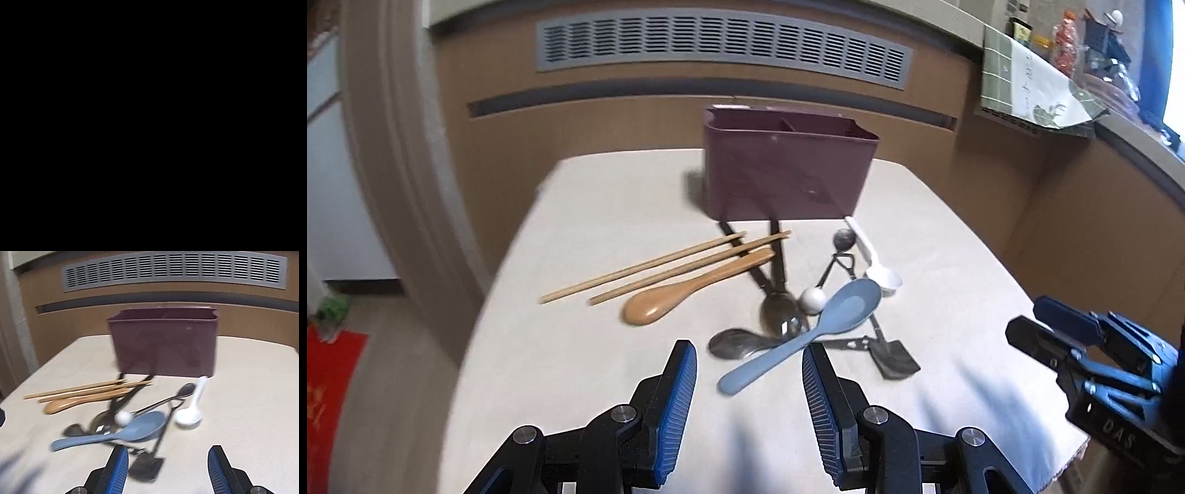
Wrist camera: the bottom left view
distance from camera to the dark purple utensil holder at (165, 342) - 34.8 cm
sensor-to-point at (163, 489) distance - 19.0 cm
distance the dark purple utensil holder at (165, 342) to the white spoon at (191, 411) - 12.3 cm
nearer item, the small black spatula at (147, 468) vs the blue plastic spoon at (119, 435) - The small black spatula
